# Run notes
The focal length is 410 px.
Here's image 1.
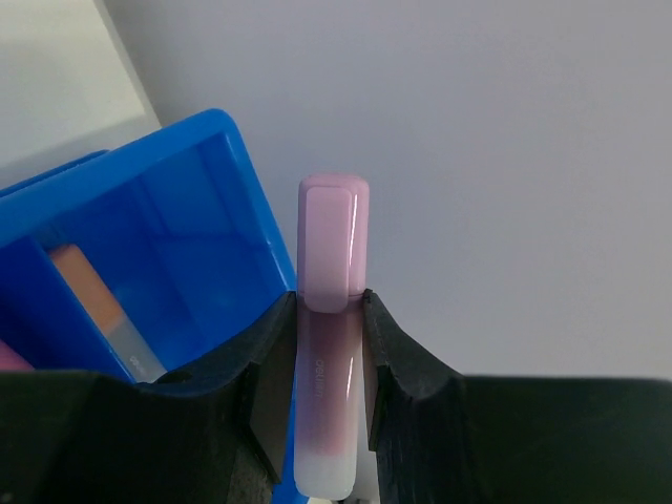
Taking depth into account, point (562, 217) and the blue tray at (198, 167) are 19.5 centimeters apart.
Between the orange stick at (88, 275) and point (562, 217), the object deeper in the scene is point (562, 217).
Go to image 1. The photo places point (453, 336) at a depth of 29.8 centimeters.
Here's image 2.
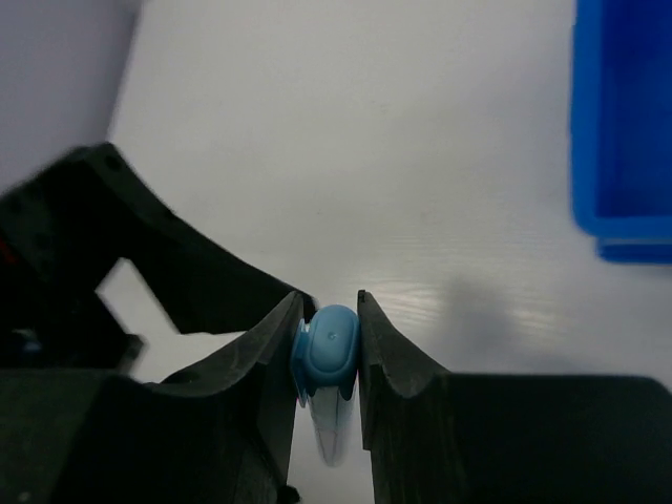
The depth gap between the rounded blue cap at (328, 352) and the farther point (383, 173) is 25.4 centimeters.
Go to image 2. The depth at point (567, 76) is 28.9 centimeters.
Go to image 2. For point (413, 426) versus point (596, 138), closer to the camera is point (413, 426).
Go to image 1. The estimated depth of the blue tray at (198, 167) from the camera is 19.6 centimeters.
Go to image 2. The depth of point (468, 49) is 33.7 centimeters.
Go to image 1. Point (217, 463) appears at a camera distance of 6.2 centimeters.
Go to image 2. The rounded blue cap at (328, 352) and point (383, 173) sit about 27.3 centimeters from each other.
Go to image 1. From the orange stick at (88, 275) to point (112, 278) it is 2.9 centimeters.
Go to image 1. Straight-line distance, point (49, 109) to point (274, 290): 13.9 centimeters.
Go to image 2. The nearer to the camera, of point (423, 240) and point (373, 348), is point (373, 348).
